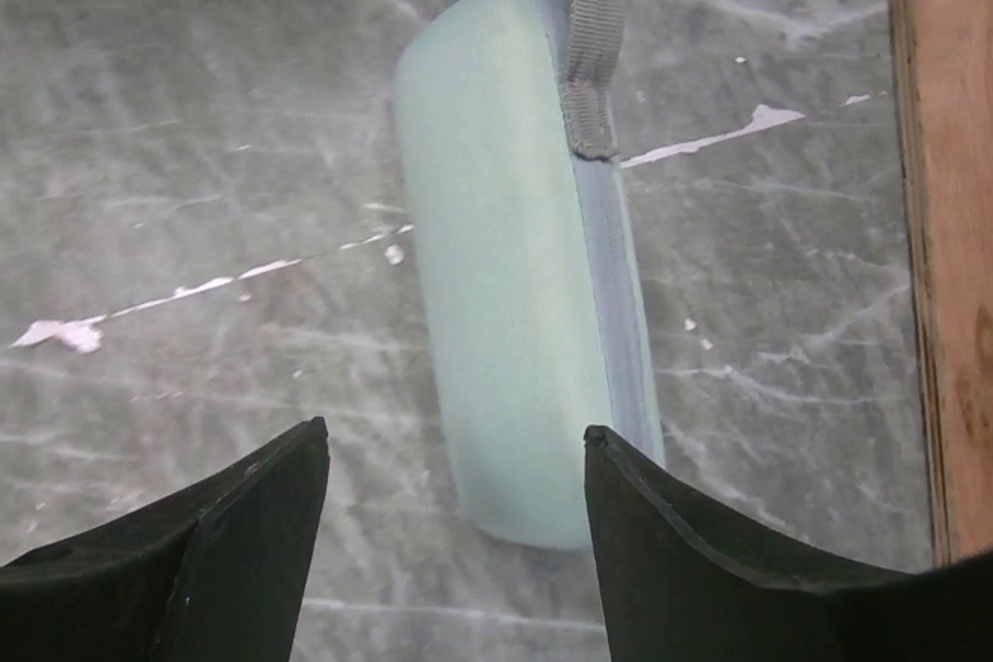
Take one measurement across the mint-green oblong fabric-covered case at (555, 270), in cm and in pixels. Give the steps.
True size ≈ 7.1 cm
Edge pixels: (421, 284), (635, 263)
Size in pixels = √((635 - 421)² + (284 - 263)²) = 215 px
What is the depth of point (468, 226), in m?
0.20
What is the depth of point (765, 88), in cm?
26.7
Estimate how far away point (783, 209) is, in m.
0.27
